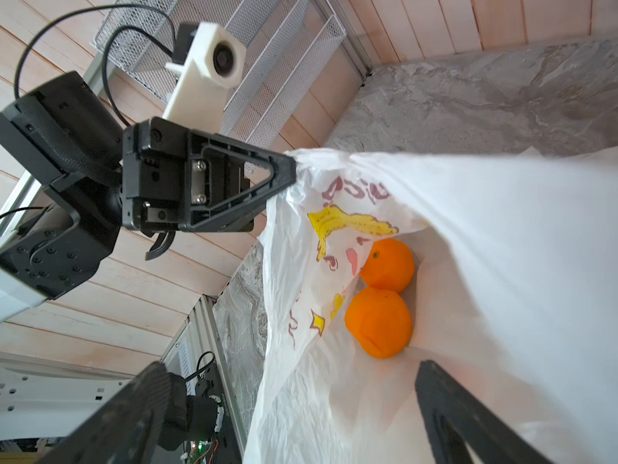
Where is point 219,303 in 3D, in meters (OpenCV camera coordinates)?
(-0.226, 0.166, 0.639)

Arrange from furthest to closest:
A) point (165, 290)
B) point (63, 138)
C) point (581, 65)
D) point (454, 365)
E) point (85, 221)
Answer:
point (165, 290)
point (581, 65)
point (454, 365)
point (85, 221)
point (63, 138)

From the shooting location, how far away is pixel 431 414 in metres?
0.094

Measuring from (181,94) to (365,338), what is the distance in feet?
0.874

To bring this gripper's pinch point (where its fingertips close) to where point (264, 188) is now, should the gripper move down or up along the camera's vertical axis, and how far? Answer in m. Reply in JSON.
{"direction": "up", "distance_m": 0.076}

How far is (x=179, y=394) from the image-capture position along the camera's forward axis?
1.343ft

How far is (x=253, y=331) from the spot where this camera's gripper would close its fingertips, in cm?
46.3

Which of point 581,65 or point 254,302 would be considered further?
point 254,302

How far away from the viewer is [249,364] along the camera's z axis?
490 mm

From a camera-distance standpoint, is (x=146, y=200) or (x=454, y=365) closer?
(x=146, y=200)

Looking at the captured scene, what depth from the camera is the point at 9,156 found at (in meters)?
0.424

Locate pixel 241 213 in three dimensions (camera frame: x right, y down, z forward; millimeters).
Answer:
(-47, -12, 174)

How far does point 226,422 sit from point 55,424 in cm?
24.2

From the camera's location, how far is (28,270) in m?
0.204

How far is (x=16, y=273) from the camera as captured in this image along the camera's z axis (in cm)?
20.1

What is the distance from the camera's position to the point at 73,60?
42.6 cm

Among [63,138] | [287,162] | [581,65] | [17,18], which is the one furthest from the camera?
[17,18]

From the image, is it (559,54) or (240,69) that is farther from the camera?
(559,54)

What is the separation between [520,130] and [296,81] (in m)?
0.389

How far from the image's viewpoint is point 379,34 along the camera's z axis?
1.850 feet

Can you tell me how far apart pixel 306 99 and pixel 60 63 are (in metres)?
0.471

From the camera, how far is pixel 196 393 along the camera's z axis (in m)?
0.535

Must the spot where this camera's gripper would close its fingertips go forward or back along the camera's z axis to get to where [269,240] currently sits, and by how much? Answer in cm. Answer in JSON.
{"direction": "forward", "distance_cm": 6.9}

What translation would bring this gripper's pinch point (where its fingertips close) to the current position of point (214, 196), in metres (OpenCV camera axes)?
(-0.061, -0.072, 0.080)

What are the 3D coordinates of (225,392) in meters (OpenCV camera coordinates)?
(-0.160, 0.285, 0.488)

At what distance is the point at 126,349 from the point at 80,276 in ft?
1.883

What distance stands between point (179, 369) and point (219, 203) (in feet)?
2.021
